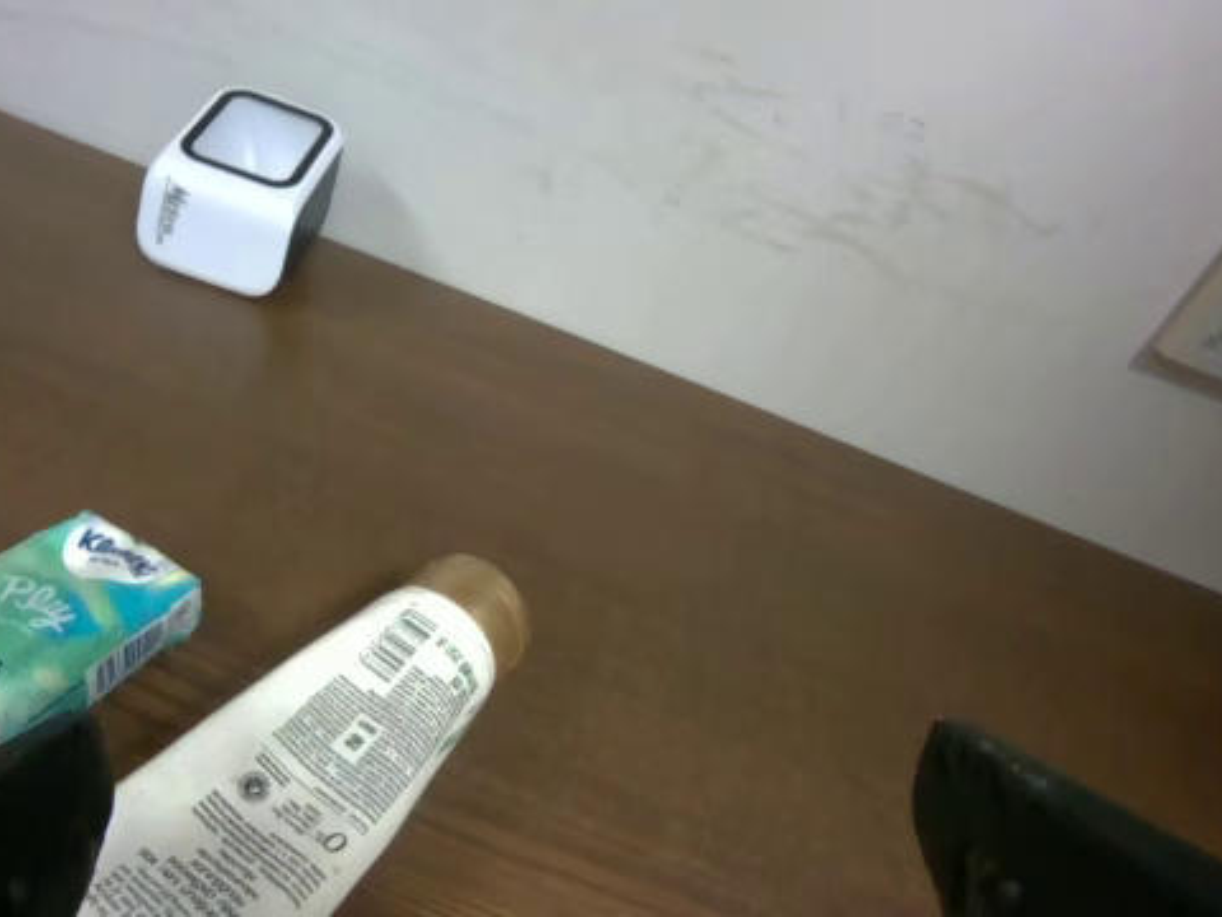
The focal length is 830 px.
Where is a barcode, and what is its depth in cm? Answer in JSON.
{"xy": [400, 655], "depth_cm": 25.2}
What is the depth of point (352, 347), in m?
0.49
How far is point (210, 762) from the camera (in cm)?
21.6
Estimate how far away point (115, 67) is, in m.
0.59
